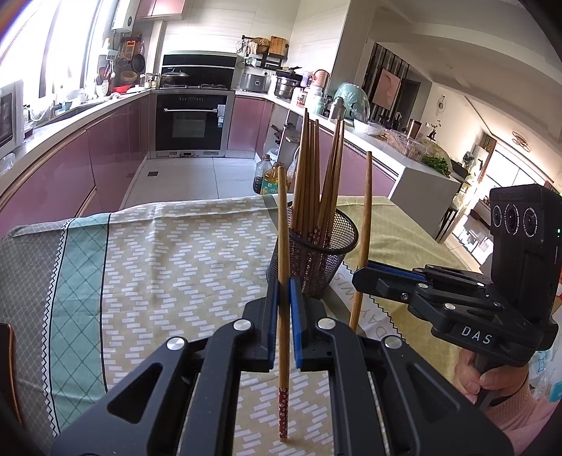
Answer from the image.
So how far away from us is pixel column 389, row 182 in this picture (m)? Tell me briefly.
0.7 meters or so.
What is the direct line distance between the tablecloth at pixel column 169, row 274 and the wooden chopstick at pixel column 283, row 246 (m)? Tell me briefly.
Best guess: 0.2 meters.
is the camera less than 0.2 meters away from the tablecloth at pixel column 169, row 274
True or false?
false
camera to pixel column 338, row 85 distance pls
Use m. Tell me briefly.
Approximately 1.5 meters.
